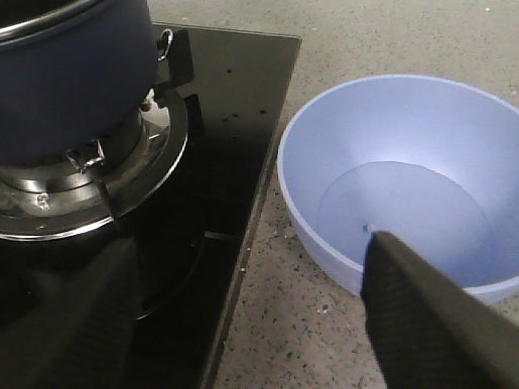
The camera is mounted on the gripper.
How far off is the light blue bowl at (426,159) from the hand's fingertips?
24.6 cm
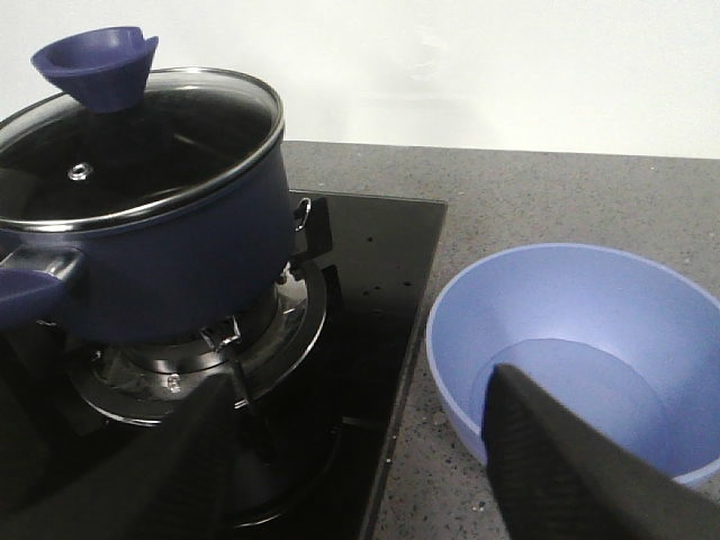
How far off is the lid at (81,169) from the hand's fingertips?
22.0 cm
